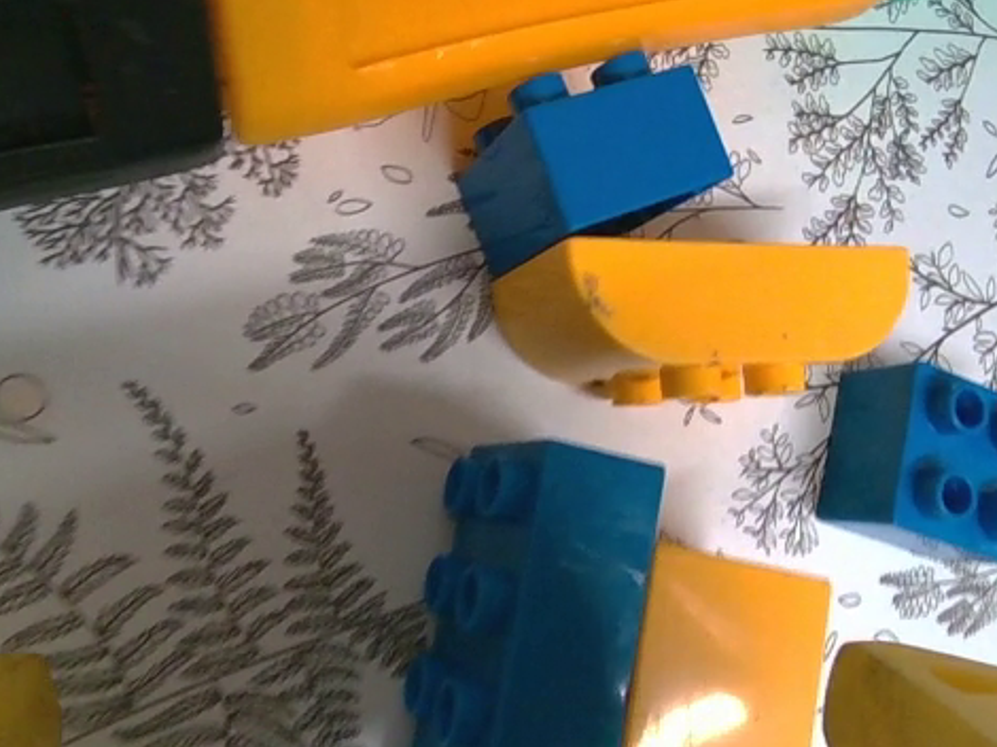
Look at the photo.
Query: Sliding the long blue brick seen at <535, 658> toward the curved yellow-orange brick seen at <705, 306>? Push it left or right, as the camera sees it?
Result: right
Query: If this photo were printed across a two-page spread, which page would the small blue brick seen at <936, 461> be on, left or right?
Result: right
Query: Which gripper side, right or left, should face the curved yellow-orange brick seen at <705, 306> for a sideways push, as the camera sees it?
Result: right
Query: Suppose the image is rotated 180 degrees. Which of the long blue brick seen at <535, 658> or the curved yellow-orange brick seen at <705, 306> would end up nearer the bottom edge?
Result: the curved yellow-orange brick
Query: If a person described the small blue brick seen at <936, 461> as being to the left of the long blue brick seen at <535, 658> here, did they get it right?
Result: no
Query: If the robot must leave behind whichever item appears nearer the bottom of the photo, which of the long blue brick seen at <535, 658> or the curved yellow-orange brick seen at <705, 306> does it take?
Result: the curved yellow-orange brick
